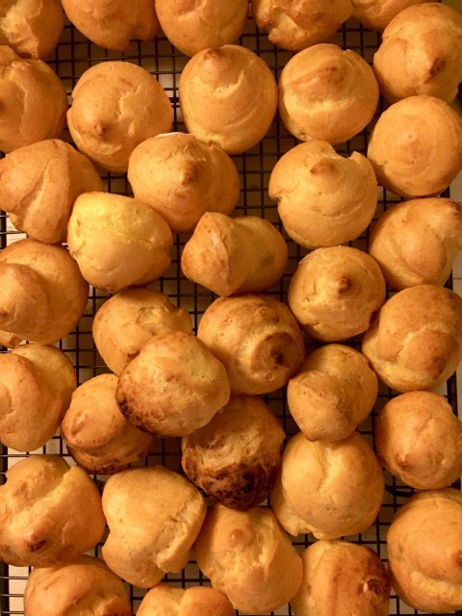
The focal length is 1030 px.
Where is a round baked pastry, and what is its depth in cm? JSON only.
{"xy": [150, 523], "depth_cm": 45.2}
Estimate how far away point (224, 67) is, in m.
0.46
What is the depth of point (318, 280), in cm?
45.8
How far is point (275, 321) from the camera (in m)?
0.46
